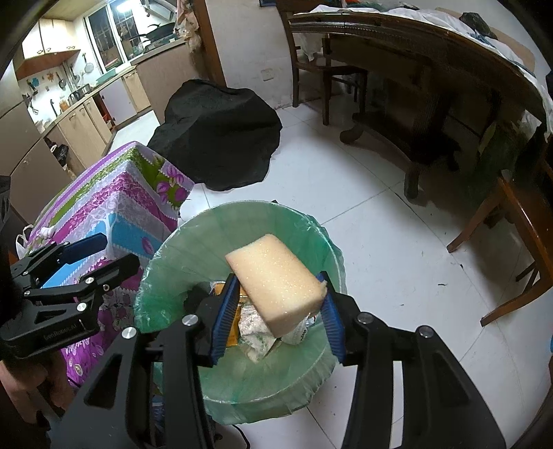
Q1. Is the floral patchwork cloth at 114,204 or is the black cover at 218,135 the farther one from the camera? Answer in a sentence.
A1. Comparing the black cover at 218,135 and the floral patchwork cloth at 114,204, the more distant object is the black cover.

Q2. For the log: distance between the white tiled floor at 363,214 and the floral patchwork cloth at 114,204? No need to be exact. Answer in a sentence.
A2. From the white tiled floor at 363,214 to the floral patchwork cloth at 114,204 it is 84 cm.

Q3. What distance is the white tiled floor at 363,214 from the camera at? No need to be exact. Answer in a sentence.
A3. From the lens, the white tiled floor at 363,214 is about 83 cm away.

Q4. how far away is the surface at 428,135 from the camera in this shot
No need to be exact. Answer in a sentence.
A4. The camera depth at the surface at 428,135 is 75 cm.

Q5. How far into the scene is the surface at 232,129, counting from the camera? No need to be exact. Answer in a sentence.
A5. The surface at 232,129 is at a depth of 104 cm.

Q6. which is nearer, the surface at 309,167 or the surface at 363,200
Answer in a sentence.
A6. The surface at 309,167 and the surface at 363,200 differ in depth, and the closer of them is the surface at 363,200.

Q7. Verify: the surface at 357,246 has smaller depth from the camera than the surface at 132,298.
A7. No.

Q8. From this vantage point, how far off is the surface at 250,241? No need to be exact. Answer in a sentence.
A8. The camera is separated from the surface at 250,241 by 32 cm.

